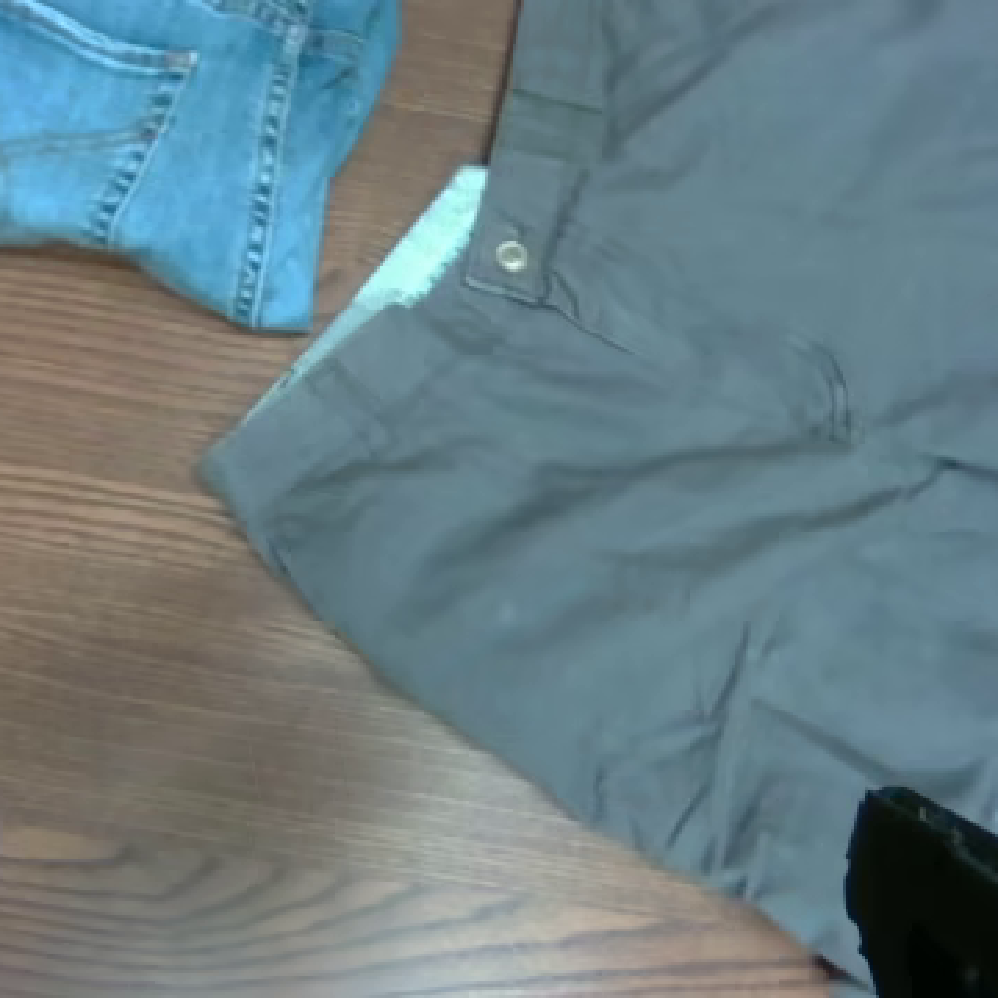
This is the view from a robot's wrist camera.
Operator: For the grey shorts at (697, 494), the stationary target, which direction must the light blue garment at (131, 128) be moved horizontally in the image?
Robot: Right
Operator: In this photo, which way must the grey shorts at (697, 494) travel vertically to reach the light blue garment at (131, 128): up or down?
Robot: Up
